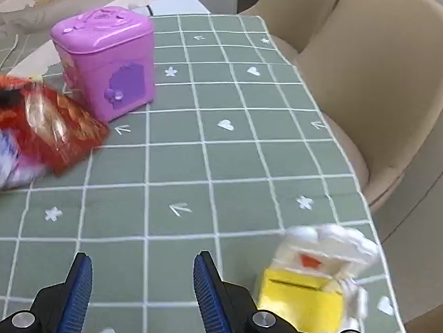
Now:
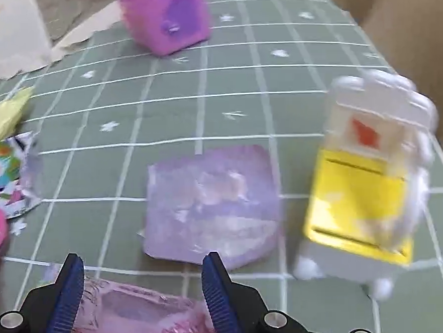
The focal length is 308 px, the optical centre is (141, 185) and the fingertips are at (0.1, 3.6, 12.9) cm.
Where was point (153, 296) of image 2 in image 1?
out of view
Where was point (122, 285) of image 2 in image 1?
out of view
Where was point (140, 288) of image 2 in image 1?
out of view
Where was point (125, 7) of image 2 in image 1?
[67, 64]
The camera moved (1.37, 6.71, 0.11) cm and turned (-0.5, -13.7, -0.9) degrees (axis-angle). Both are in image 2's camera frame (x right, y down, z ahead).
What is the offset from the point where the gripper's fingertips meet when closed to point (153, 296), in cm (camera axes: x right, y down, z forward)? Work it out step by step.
In image 1: out of view, so can't triangulate
Estimated depth ≈ 14.1 cm
Right of the camera ≈ 0.5 cm
Down from the camera ≈ 5.3 cm
Offset = (right, down, depth) - fingertips = (0.5, 5.3, 14.1) - (0.1, 3.6, 12.9) = (0.4, 1.7, 1.2) cm
Would the fingertips close on that exact spot? no
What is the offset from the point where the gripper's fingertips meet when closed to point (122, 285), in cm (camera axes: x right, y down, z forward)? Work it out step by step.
In image 1: out of view, so can't triangulate
Estimated depth ≈ 14.7 cm
Right of the camera ≈ -1.0 cm
Down from the camera ≈ 5.0 cm
Offset = (right, down, depth) - fingertips = (-1.0, 5.0, 14.7) - (0.1, 3.6, 12.9) = (-1.1, 1.4, 1.8) cm
Would the fingertips close on that exact spot? maybe
